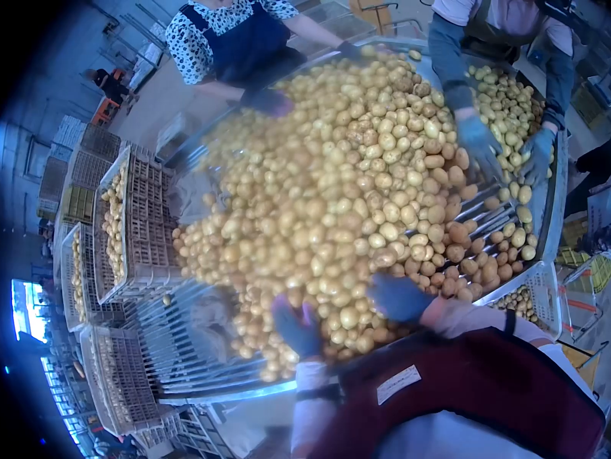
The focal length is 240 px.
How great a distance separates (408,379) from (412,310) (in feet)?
0.637

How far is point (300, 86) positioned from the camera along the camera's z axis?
686 millimetres

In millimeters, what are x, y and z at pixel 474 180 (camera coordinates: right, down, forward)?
(441, -136, 493)

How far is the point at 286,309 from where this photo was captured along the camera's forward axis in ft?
1.713

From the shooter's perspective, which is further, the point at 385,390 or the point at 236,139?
the point at 236,139

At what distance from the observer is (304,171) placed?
0.598 m

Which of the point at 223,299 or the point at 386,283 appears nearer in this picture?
the point at 386,283

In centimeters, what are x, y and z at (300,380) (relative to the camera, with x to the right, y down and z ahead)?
(-2.2, 32.7, 43.6)

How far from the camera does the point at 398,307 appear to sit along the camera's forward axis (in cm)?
42.3

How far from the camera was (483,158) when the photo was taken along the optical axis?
0.451 metres

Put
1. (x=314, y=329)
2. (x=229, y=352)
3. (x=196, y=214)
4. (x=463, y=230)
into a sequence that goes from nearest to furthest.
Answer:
(x=463, y=230), (x=314, y=329), (x=229, y=352), (x=196, y=214)

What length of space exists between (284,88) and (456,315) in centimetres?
81.2

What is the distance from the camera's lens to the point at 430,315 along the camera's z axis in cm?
34.9

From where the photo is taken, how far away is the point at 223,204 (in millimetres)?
667

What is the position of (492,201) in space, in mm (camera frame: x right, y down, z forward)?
(468, -75, 452)

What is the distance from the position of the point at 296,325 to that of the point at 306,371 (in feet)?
0.365

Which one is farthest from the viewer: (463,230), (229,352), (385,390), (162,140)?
(162,140)

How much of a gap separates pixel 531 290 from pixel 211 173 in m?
1.357

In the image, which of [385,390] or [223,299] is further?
[223,299]

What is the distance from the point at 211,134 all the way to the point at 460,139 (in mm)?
852

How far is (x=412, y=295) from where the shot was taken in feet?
1.340

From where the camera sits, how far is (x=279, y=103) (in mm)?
693

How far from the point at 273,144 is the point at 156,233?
498 mm
